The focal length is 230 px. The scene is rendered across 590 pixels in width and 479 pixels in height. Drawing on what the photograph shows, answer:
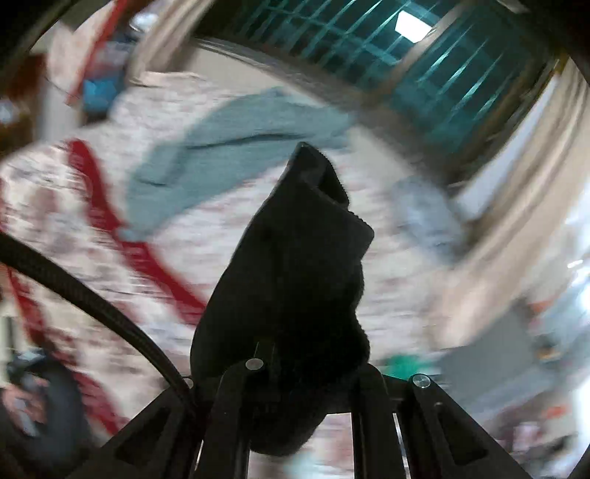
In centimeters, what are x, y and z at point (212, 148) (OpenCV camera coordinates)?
(-24.5, -32.6, 57.1)

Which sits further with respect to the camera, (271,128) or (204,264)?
(204,264)

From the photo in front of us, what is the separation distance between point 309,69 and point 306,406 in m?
1.09

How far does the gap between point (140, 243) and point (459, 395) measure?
4.447 ft

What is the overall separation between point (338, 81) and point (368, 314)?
3.092 ft

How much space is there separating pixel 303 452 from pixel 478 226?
975mm

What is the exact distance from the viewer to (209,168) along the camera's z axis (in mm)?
590

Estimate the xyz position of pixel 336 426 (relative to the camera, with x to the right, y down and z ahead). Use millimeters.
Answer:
(107, 440, 481)

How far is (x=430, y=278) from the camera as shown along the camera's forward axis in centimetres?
62.2

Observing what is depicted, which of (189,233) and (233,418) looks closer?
(233,418)

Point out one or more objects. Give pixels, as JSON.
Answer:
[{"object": "black pants", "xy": [291, 280]}]

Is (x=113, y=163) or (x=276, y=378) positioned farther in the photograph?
(x=113, y=163)

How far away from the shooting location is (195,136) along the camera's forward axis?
1.803 ft

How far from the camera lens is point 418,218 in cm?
57.5

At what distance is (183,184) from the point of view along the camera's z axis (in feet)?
1.97

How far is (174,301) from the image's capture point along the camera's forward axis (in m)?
0.58

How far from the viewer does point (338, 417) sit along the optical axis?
50.6 cm

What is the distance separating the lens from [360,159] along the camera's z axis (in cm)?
64.3
